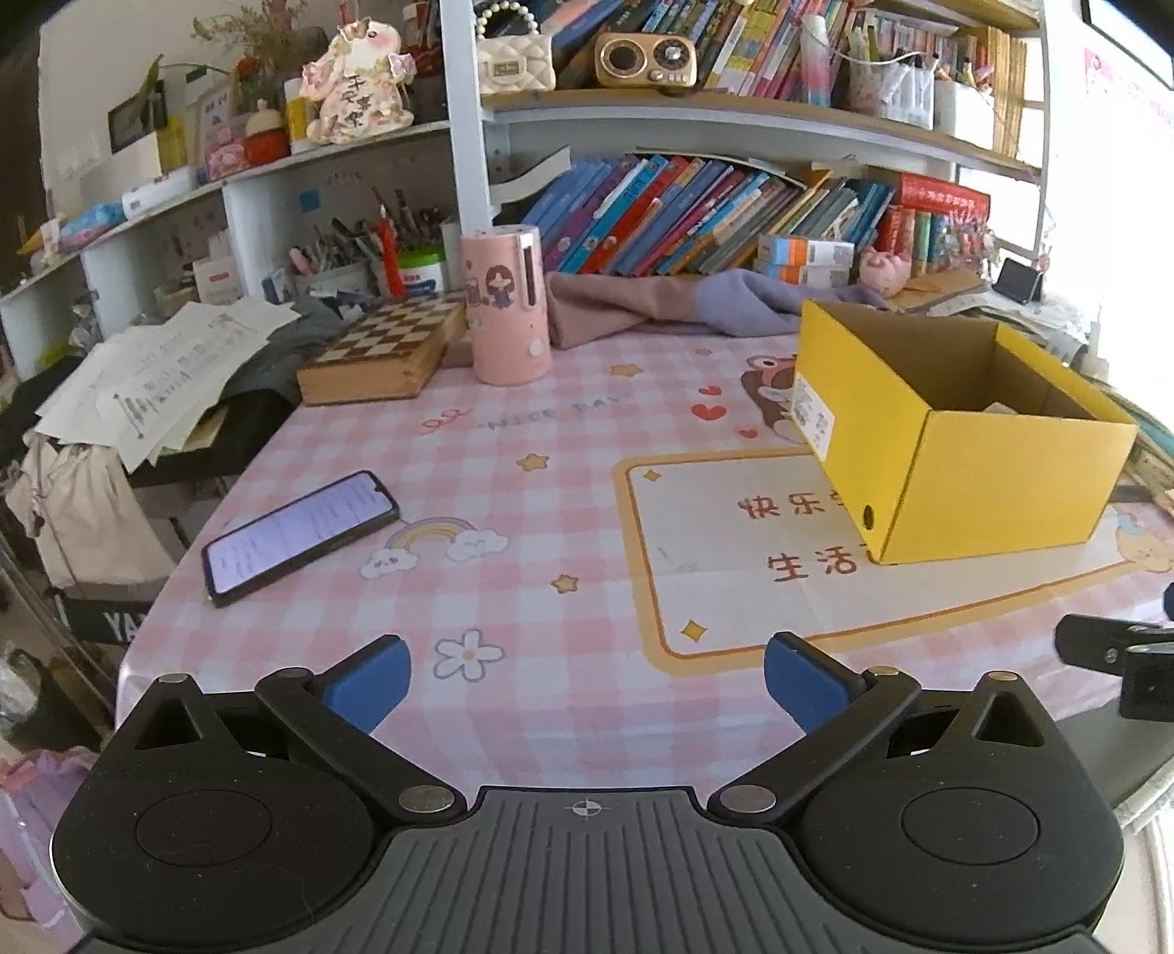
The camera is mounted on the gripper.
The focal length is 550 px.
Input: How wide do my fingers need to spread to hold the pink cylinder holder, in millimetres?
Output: 85 mm
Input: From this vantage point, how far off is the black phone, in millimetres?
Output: 376 mm
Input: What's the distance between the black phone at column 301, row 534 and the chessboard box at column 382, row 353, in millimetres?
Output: 266 mm
